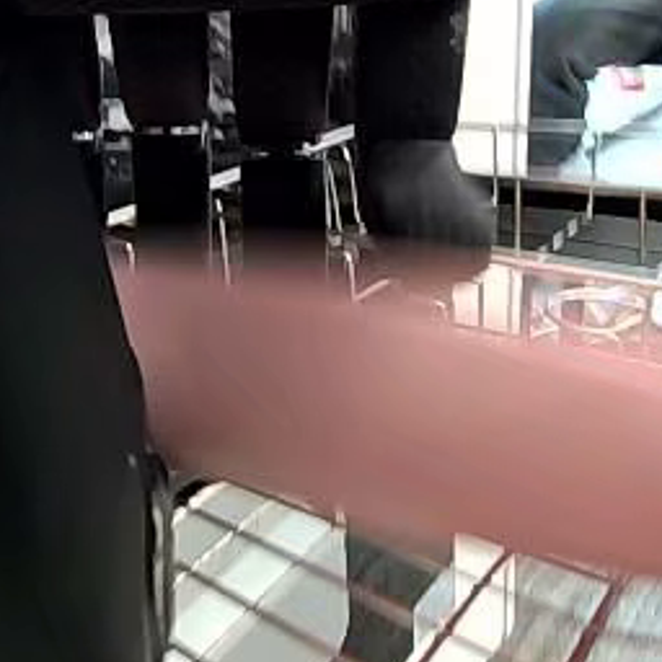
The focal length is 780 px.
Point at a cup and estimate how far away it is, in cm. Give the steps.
Location: (513, 430)
Edges: (514, 552), (563, 348)
Span in the image = √((563 - 514)² + (552 - 348)²) = 210 px
Physical span ≈ 2.9 cm
Depth = focal length × physical span / span in the image = 780 × 2.9 / 210 = 10.8 cm
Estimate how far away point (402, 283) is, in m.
0.11
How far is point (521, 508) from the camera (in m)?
0.10
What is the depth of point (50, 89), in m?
0.07
